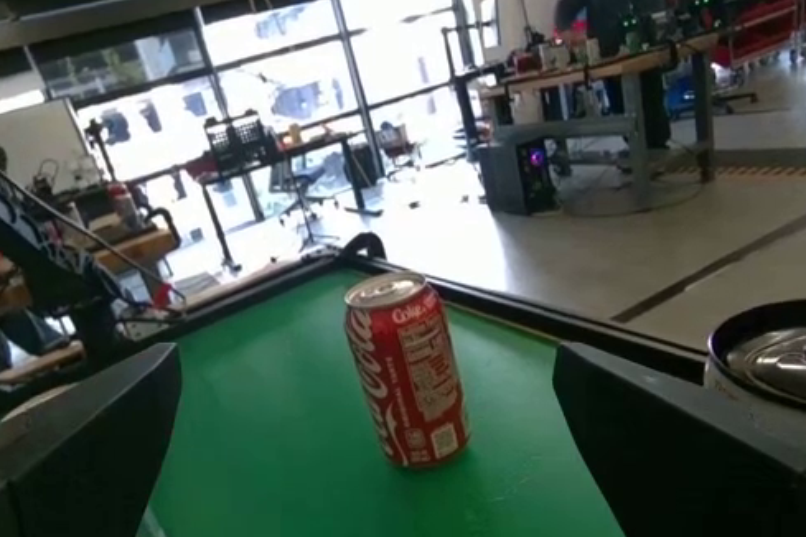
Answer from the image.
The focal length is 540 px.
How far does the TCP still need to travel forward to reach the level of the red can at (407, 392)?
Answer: Close to 7.3in.
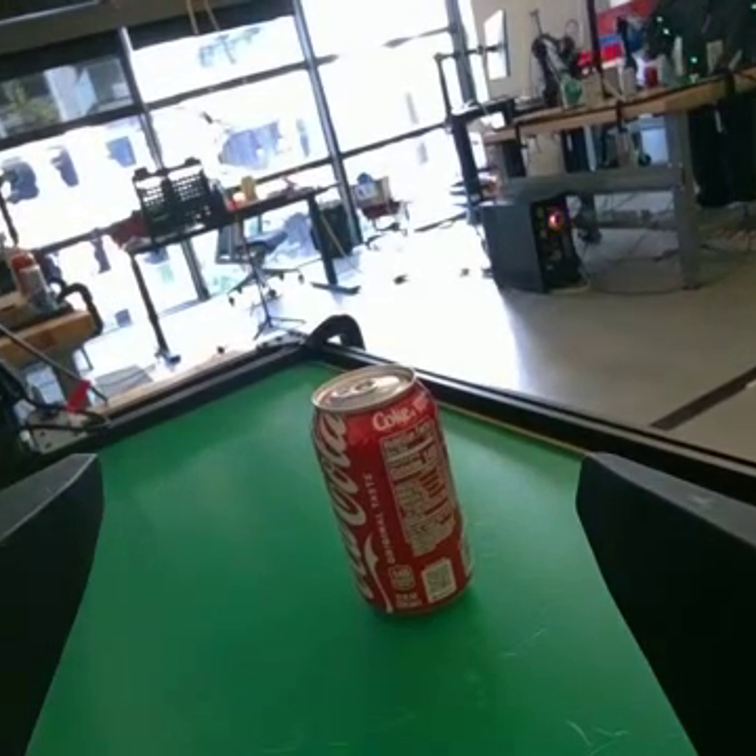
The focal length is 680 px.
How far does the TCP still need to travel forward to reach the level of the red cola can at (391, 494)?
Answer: Close to 7.5in.
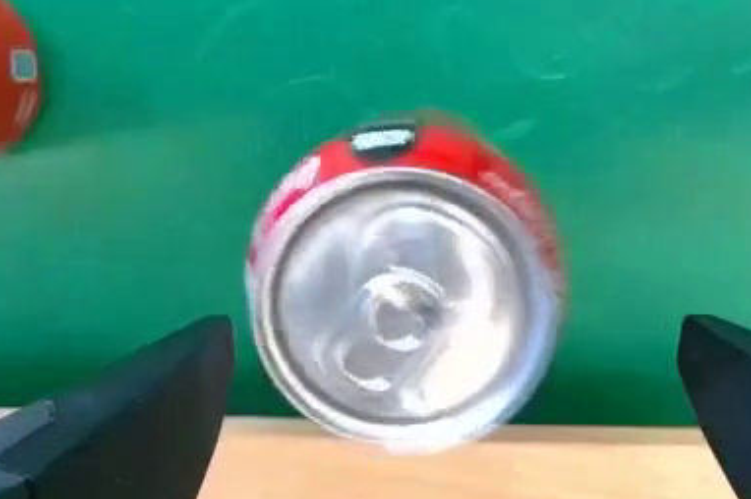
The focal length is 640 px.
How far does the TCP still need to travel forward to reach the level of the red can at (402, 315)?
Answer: Close to 0.4in.
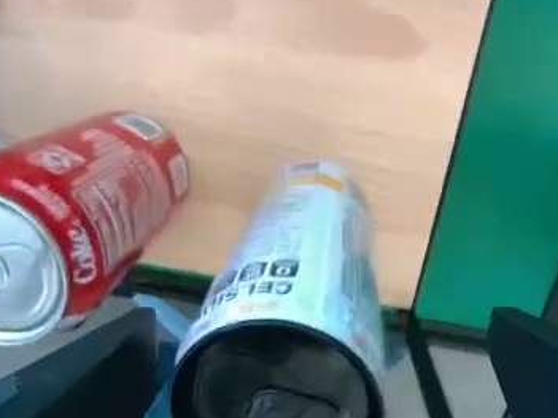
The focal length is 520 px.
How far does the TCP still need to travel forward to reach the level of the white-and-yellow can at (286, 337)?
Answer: Close to 0.7in.
